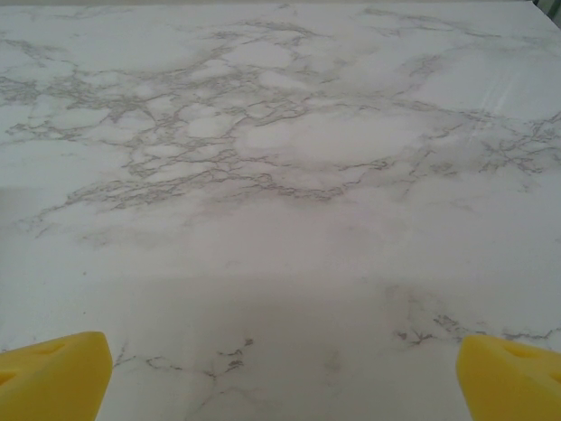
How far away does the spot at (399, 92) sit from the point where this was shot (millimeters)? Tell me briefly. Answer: The depth of the spot at (399, 92) is 266 millimetres.
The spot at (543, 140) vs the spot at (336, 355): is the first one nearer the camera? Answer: No.
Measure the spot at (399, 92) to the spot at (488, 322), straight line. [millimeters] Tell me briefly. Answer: The spot at (399, 92) and the spot at (488, 322) sit about 176 millimetres from each other.
